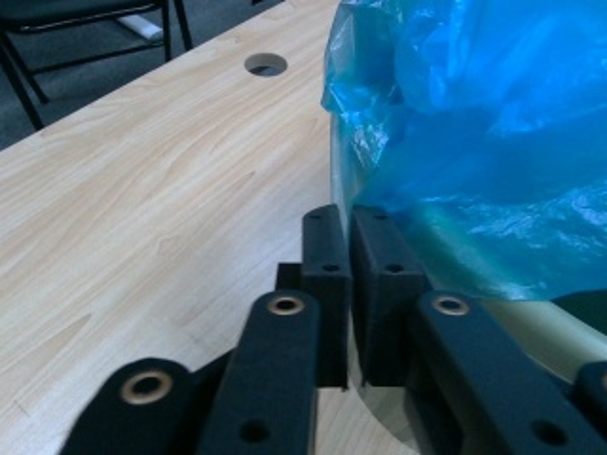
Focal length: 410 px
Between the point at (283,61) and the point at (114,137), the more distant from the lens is the point at (283,61).
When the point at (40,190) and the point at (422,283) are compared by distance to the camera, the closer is the point at (422,283).
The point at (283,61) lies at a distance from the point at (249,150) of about 0.16m.
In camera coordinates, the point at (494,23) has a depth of 0.13m.
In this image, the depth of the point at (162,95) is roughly 0.43m.
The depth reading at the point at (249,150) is 0.39m.
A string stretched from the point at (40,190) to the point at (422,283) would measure 0.37m.
